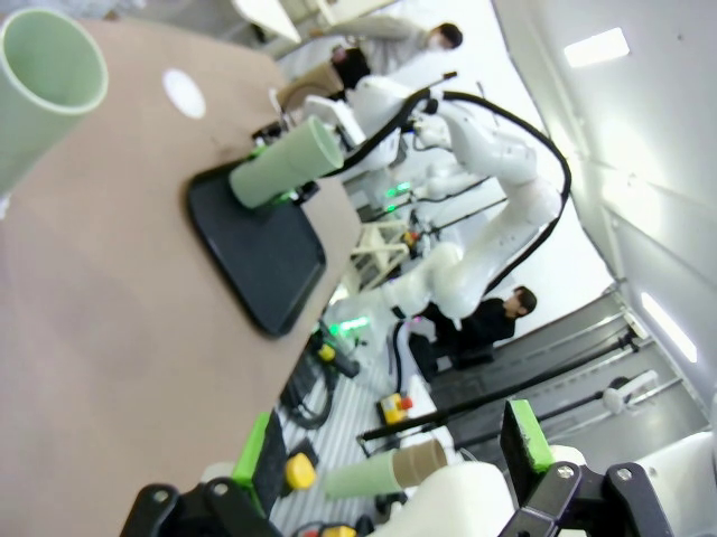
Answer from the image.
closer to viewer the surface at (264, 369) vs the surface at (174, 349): The surface at (174, 349)
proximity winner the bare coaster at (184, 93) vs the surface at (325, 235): The bare coaster at (184, 93)
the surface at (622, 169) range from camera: 10 ft
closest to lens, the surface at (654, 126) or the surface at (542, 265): The surface at (654, 126)
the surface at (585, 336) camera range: 12 ft
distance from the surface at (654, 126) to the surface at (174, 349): 10 ft
